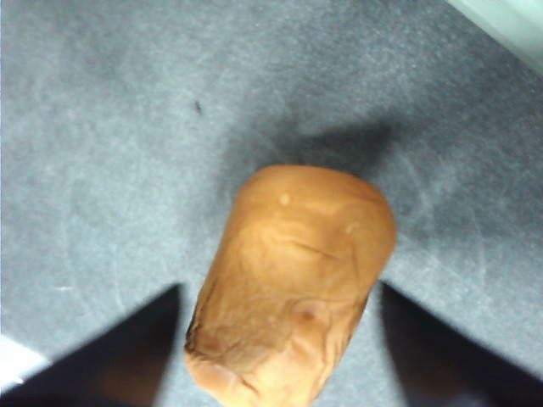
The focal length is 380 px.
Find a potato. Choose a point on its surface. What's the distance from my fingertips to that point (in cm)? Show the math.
Where the fingertips would meet: at (281, 294), depth ≈ 12.3 cm
Potato: at (306, 248), depth ≈ 9.5 cm
Ahead = object depth - fingertip depth = 9.5 - 12.3 = -2.8 cm
Right of the fingertips ≈ 0.6 cm
Down from the fingertips ≈ -1.8 cm
Straight-line distance = √(ahead² + right² + down²) = √((-2.8)² + 0.6² + (-1.8)²) = 3.4 cm
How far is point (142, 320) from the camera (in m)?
0.095
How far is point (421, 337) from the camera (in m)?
0.085
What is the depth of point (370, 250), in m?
0.096
